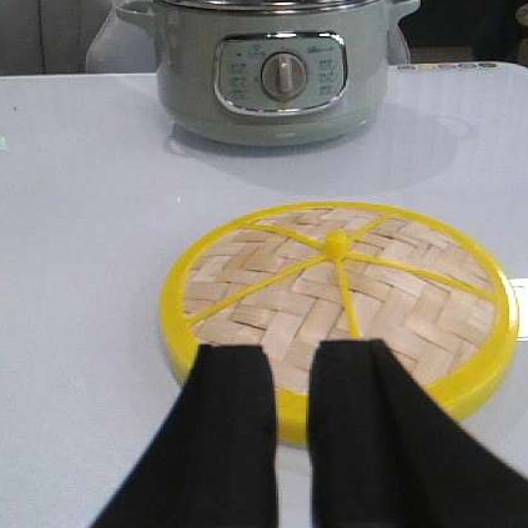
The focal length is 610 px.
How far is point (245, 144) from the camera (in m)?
0.597
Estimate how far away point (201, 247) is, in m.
0.427
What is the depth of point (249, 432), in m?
0.086
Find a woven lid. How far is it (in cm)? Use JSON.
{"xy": [287, 278], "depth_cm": 36.8}
